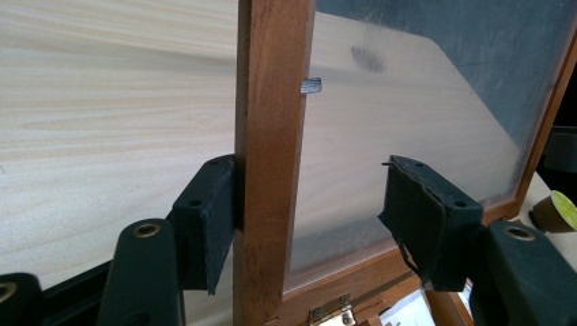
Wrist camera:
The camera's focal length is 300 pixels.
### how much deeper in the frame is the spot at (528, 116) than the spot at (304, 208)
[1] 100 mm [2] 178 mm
1

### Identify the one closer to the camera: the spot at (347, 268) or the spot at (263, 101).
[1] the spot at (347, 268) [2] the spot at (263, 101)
2

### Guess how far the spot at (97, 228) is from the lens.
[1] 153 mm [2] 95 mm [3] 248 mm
1

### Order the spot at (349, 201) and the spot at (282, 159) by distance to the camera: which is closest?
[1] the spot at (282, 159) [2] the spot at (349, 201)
1

